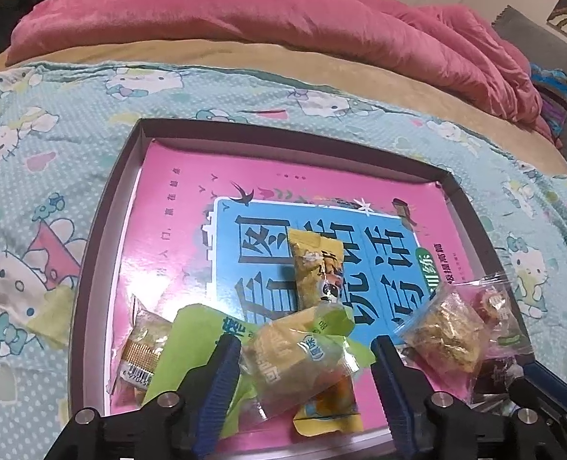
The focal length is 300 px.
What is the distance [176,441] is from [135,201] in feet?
0.541

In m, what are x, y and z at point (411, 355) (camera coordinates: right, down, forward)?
(0.085, 0.082, 0.172)

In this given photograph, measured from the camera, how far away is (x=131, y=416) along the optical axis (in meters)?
0.067

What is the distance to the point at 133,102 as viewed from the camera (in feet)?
0.871

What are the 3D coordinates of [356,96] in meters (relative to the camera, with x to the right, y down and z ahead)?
(0.099, -0.193, 0.388)

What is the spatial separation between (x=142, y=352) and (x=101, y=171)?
0.156 metres

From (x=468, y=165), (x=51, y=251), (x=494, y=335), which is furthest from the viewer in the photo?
(x=468, y=165)

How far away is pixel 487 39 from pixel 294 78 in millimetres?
809

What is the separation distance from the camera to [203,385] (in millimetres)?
80

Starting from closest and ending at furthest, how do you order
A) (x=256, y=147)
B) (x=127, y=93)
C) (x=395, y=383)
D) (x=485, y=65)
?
1. (x=395, y=383)
2. (x=256, y=147)
3. (x=127, y=93)
4. (x=485, y=65)

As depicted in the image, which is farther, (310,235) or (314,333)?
(310,235)

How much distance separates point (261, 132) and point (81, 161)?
0.501 feet

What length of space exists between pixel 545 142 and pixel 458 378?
54.90 inches

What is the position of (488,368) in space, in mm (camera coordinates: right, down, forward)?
(141, 93, 154)

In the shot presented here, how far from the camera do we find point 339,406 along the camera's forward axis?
0.404 ft

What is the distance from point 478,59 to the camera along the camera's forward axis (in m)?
0.663

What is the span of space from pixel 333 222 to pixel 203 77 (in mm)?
248

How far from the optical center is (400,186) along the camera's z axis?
281 mm

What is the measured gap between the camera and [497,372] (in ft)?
0.480

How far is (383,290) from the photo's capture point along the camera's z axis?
0.652 feet

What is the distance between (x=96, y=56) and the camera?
314 mm

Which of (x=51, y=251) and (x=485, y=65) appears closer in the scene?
(x=51, y=251)
